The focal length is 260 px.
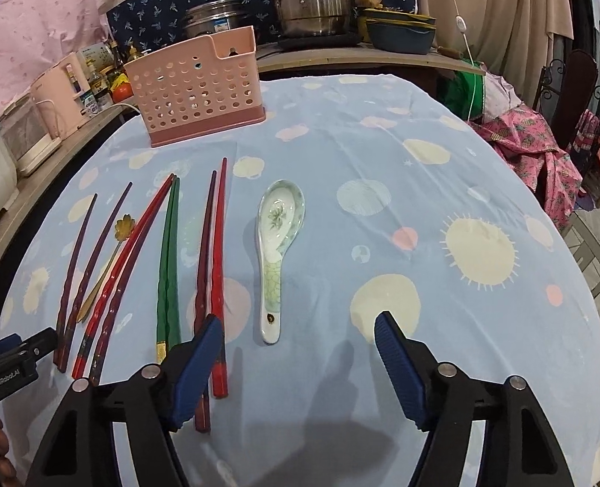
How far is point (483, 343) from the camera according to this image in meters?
0.12

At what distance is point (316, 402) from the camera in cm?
11.8

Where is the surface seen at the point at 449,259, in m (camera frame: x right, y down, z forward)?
(0.104, 0.011, 0.163)

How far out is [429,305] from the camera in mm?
145

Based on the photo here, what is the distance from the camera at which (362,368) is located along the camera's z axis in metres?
0.13

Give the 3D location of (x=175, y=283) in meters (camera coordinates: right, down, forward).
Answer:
(-0.090, 0.028, 0.174)

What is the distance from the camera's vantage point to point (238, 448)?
103mm

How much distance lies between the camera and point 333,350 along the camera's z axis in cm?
13.6

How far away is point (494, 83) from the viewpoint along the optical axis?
24.89 inches

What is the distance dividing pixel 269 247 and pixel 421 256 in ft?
0.35

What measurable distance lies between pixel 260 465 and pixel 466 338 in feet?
0.44

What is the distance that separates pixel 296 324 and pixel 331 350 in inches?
1.02

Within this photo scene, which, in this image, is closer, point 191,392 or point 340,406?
point 191,392

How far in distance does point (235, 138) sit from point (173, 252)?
0.18m

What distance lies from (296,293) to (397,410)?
0.302ft

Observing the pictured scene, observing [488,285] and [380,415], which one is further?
[488,285]

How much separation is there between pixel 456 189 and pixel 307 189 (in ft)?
0.46

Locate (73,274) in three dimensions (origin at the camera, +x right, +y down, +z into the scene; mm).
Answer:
(-230, 30, 194)

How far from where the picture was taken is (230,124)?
1.117 feet

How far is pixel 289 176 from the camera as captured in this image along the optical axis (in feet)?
0.79

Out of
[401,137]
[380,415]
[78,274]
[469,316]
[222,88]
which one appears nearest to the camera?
[380,415]

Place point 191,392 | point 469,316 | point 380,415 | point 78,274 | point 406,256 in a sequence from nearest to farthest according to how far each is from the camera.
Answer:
point 191,392, point 380,415, point 469,316, point 406,256, point 78,274
